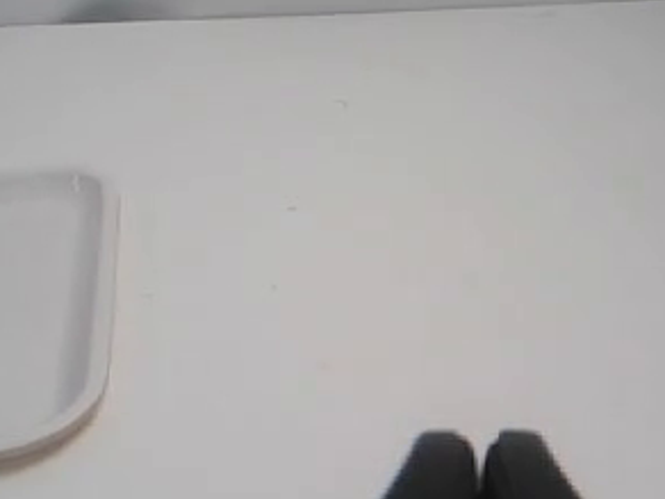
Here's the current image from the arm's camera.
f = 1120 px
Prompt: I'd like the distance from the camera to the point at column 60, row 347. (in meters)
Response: 0.448 m

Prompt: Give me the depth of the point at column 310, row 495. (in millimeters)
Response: 371 mm

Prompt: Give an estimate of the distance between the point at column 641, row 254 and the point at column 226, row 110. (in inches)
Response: 9.9 in

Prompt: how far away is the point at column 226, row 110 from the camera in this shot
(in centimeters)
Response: 61.7 cm

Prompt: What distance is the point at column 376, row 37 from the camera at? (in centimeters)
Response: 68.8 cm

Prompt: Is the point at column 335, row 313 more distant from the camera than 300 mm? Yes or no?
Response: yes

